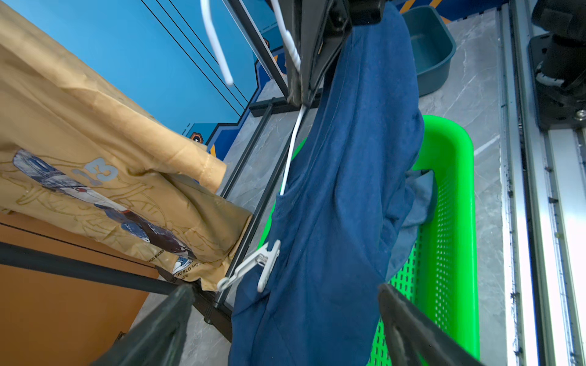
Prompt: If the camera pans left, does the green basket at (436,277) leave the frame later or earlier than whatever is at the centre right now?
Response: earlier

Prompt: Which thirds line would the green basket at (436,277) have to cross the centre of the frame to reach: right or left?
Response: left

